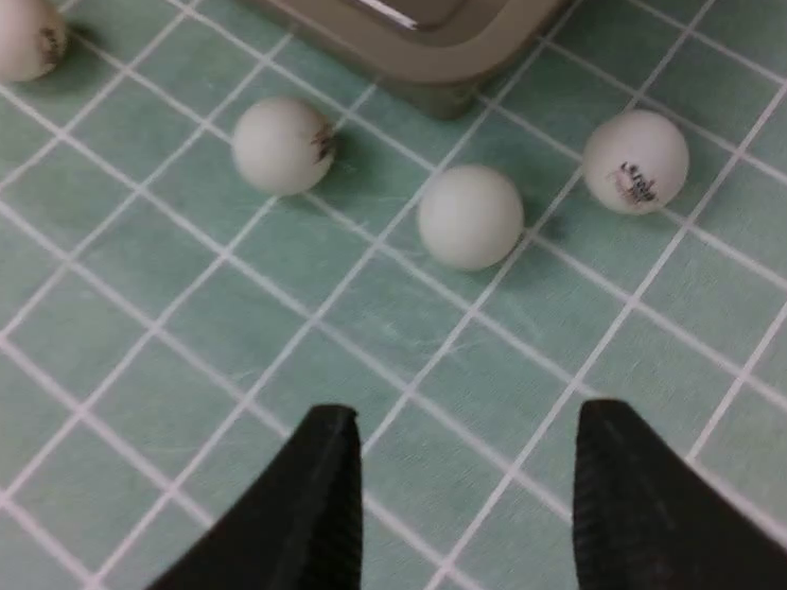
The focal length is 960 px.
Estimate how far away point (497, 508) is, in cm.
28.8
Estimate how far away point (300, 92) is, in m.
0.34
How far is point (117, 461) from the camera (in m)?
0.30
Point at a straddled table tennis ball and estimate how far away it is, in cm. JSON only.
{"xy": [282, 132], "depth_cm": 31.6}
